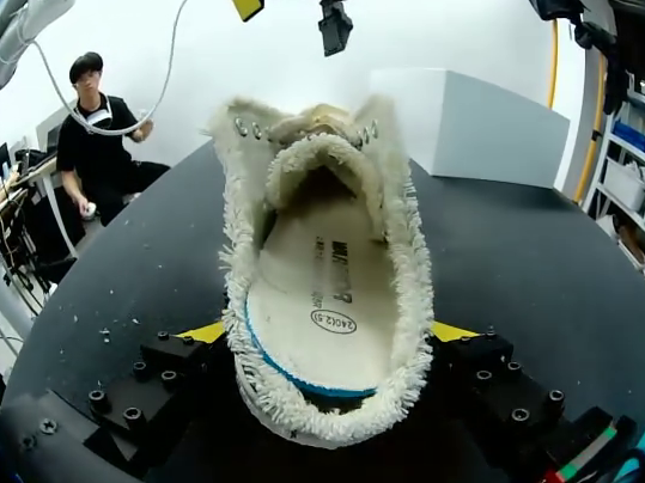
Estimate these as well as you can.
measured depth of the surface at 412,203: 3.5 inches
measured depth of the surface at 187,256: 6.5 inches
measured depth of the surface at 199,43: 39.8 inches
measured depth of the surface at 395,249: 3.5 inches
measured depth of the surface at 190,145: 56.5 inches
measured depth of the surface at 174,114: 50.6 inches
